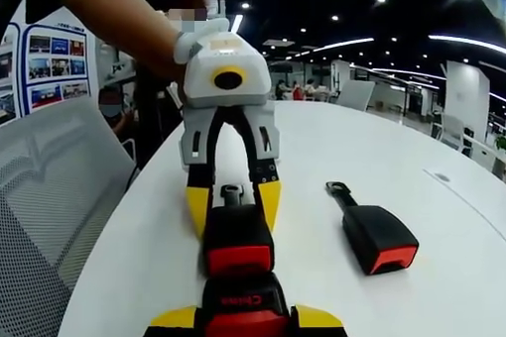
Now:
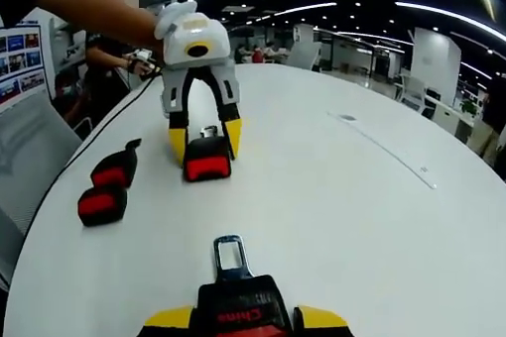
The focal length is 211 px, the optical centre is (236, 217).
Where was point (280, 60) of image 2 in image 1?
[320, 98]
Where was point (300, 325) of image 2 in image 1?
on the gripper
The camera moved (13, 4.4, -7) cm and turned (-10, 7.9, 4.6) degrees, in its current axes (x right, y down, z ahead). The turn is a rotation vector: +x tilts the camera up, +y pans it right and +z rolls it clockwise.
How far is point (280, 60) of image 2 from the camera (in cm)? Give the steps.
Same point in image 1: (320, 98)
Lens distortion: too large to triangulate
Depth ≈ 392.1 cm
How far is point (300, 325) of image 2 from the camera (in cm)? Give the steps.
Same point in image 1: it moves with the camera, so can't triangulate
Depth ≈ 8.8 cm
